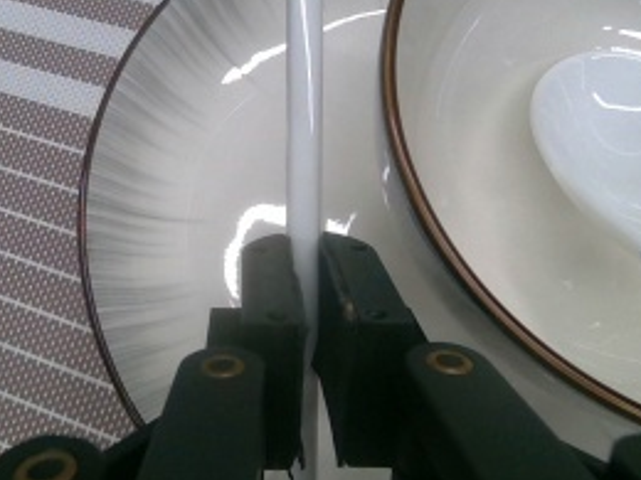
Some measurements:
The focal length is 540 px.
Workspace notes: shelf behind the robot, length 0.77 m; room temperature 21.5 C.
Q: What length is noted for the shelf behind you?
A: The shelf's length is noted as 0.77 m.
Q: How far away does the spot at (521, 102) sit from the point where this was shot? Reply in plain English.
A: Roughly 14.4 centimeters.
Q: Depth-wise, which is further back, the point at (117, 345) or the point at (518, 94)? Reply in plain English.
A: I think the point at (518, 94).
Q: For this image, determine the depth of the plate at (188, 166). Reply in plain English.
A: It's roughly 14.9 centimeters from the lens.
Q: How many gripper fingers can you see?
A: Two fingers
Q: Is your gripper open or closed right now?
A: It is closed around a thin white rod.
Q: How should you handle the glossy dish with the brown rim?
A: Gently, keeping it level
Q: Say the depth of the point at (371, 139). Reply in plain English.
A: 15.9 centimeters or so.
